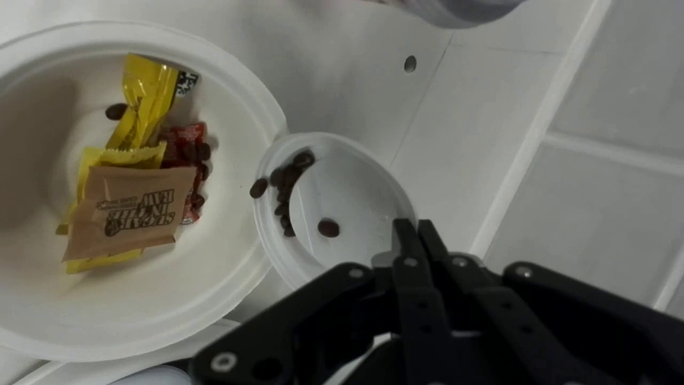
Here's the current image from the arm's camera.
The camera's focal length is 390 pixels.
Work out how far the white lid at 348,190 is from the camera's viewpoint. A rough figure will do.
About 19 cm.

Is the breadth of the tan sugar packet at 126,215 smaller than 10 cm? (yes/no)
Yes.

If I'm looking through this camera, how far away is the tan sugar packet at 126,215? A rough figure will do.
About 19 cm.

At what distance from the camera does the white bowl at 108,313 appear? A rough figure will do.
About 19 cm.

